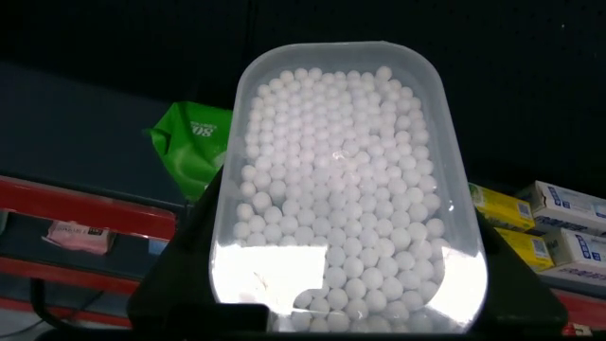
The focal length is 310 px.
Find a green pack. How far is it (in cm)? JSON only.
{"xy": [190, 133], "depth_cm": 25.1}
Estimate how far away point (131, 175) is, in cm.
33.7
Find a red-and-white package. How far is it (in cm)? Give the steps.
Pixel: (72, 236)
Opposite edges: (49, 231), (111, 244)
Size in pixels = √((111 - 49)² + (244 - 231)²) = 63 px
Real size ≈ 12.7 cm
Depth = focal length × real size / size in pixels = 310 × 12.7 / 63 = 62.5 cm
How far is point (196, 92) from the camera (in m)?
0.42
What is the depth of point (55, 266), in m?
0.65
